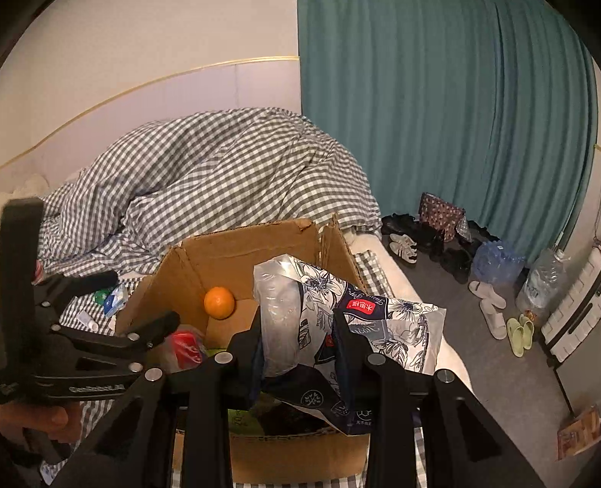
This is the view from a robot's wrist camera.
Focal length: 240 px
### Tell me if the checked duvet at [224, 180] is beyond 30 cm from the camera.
Yes.

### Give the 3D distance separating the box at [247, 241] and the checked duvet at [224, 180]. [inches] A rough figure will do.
The distance is about 6 in.

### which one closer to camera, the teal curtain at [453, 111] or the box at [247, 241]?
It looks like the box is nearer.

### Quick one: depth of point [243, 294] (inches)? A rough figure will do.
Estimated at 16 in.

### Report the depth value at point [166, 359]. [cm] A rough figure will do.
The camera is 21 cm from point [166, 359].

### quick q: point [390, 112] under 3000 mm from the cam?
Yes.

